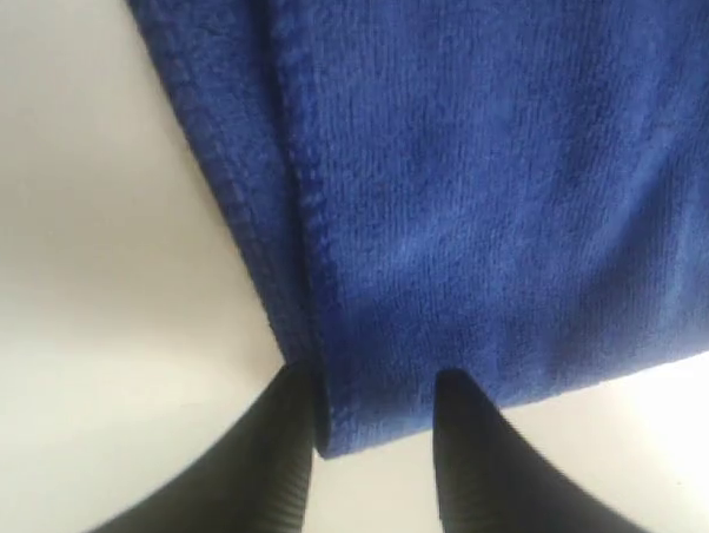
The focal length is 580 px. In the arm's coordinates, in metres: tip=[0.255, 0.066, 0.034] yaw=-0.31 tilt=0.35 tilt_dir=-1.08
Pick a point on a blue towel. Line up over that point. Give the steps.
Blue towel: at (499, 189)
Where the gripper would land: (355, 366)
Error right in the image ≈ 0.033 m
Error up in the image ≈ 0.037 m
Image right, in the arm's axes = (cos(yaw), sin(yaw)) = (cos(-0.31), sin(-0.31)) = (0.952, -0.305)
Image up, in the arm's axes = (-sin(yaw), cos(yaw)) = (0.305, 0.952)
Move = error right × image right + error up × image up = 0.033 × (0.952, -0.305) + 0.037 × (0.305, 0.952) = (0.043, 0.025) m
Target = tip + move = (0.255, 0.066) + (0.043, 0.025) = (0.298, 0.091) m
Length of the move = √(0.043² + 0.025²) = 0.050 m
Already lined up (within 0.02 m)? 0.050 ≥ 0.02, so no
